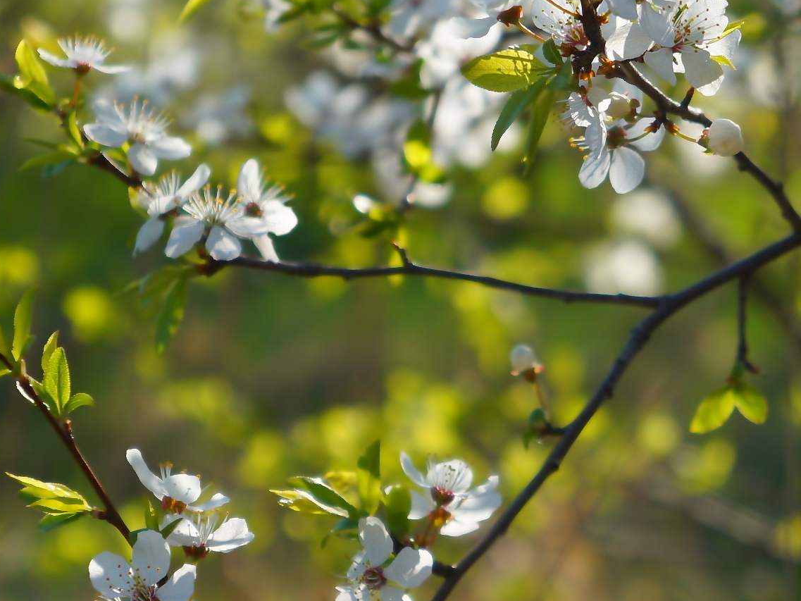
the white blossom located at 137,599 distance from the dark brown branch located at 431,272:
3 inches
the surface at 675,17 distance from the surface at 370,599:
4 inches
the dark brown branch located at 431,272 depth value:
8 inches
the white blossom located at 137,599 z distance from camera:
8 inches
